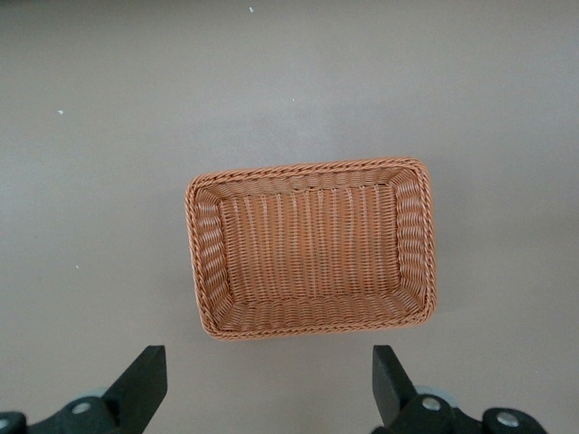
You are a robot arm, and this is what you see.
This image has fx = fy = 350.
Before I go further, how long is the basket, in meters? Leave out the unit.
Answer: 0.339
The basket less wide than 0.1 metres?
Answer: No
